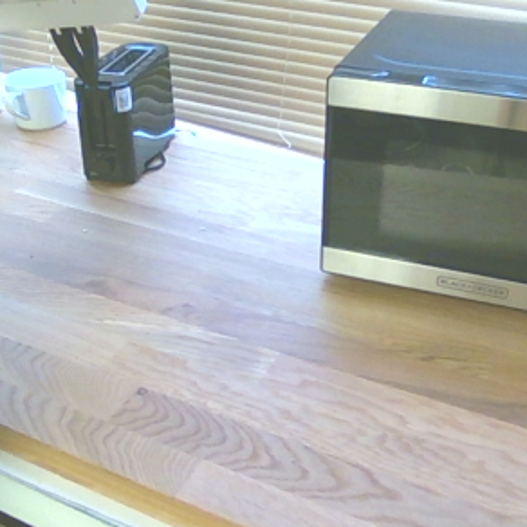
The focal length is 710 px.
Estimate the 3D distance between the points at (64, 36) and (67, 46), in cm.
1.3
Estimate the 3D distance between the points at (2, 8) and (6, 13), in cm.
0.7
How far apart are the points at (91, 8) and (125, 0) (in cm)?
4.5
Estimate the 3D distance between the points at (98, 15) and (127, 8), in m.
0.039
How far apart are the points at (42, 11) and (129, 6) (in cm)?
10.8
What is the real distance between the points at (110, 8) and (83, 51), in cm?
8.4
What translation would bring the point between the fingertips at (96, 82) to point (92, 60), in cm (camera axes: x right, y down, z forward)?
0.6, -2.0, -3.9
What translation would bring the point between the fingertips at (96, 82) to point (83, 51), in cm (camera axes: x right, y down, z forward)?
-0.3, -2.9, -4.9
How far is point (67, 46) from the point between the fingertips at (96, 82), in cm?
6.7
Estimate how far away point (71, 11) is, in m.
0.851
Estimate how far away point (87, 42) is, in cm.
89.0
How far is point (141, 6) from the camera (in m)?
0.841
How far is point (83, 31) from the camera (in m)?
0.879
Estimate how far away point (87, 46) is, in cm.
89.4
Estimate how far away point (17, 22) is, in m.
0.867
